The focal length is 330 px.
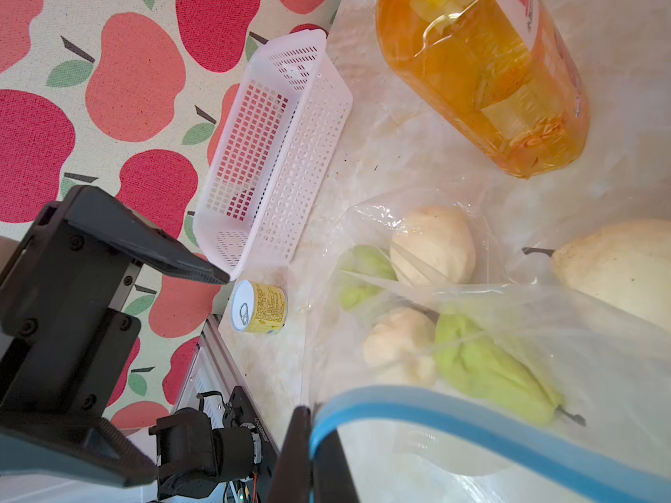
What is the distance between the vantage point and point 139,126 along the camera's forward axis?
524 mm

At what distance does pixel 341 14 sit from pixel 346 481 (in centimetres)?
69.8

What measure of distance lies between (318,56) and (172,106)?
0.294 metres

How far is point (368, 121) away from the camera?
18.76 inches

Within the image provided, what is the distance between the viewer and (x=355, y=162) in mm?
480

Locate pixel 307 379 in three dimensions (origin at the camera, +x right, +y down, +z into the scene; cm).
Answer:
(-3.8, 15.7, 44.2)

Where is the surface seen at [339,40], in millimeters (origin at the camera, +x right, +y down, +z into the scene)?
(5, -357, 585)

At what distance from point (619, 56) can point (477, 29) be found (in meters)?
0.183

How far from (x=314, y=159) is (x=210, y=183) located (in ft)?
0.806

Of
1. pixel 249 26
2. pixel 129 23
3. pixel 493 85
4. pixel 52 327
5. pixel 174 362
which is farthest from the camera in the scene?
pixel 174 362

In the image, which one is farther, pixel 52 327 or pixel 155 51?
pixel 155 51

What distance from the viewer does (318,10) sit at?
0.654m

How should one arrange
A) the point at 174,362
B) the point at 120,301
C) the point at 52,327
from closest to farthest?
the point at 52,327 < the point at 120,301 < the point at 174,362

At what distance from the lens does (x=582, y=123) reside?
0.268m

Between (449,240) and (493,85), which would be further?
(449,240)

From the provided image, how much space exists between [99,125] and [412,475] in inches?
24.04

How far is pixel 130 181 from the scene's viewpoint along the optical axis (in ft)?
1.785

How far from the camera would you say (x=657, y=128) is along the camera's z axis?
9.93 inches

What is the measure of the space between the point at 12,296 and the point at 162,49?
0.535m

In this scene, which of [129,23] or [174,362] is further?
[174,362]

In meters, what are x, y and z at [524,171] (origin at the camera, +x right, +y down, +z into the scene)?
(0.163, -0.066, 0.300)

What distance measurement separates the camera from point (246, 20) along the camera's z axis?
1.890ft

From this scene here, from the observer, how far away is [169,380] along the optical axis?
2.405 ft
